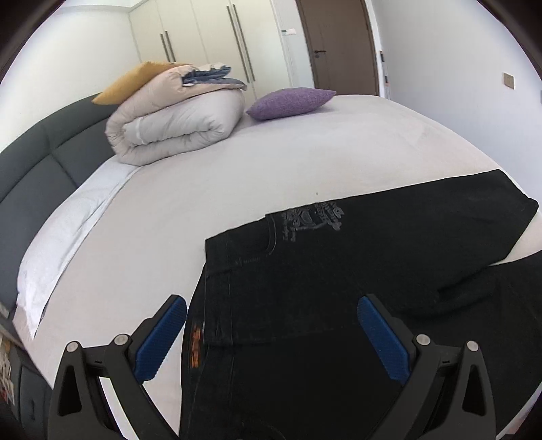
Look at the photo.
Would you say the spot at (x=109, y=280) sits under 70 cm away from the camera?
Yes.
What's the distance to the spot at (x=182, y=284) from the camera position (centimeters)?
It's about 31.4 cm away.
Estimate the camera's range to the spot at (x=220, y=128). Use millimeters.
About 755 mm.
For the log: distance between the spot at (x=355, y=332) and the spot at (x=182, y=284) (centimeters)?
It's about 26.7 cm.
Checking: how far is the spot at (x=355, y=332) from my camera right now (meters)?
It's roughly 0.179 m from the lens.
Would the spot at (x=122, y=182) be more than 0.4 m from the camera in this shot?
Yes.
